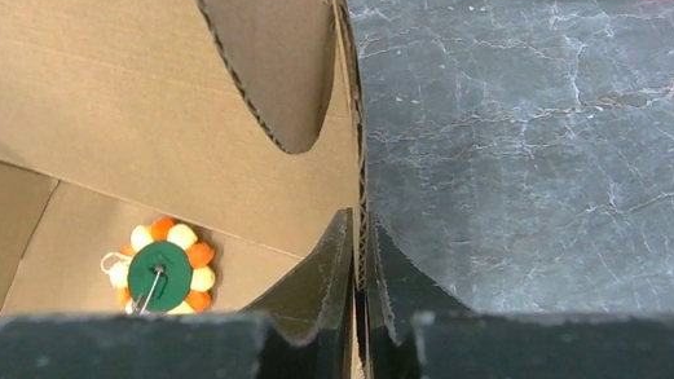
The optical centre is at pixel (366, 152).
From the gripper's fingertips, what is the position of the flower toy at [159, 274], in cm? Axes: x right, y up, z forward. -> [-11.4, -4.8, 13.4]
